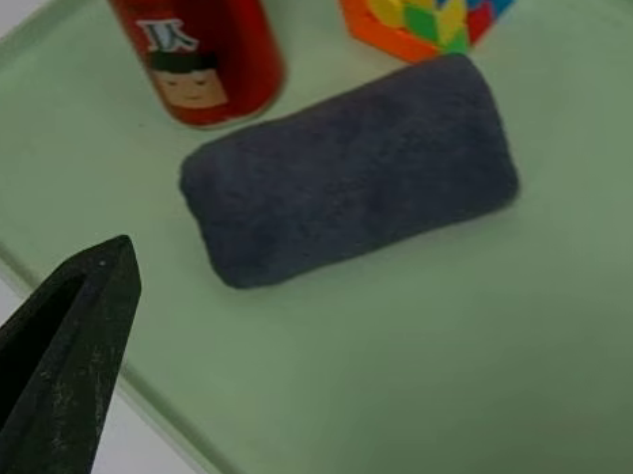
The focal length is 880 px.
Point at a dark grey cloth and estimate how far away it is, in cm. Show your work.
Location: (372, 169)
Endpoints: (198, 223), (500, 122)
Span in pixels = sqrt((500 - 198)^2 + (223 - 122)^2) = 318 px
True span ≈ 11.2 cm
Distance = focal length * true span / span in pixels = 880 * 11.2 / 318 = 31.0 cm
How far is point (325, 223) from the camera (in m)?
0.312
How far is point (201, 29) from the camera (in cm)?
33.2
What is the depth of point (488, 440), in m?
0.298
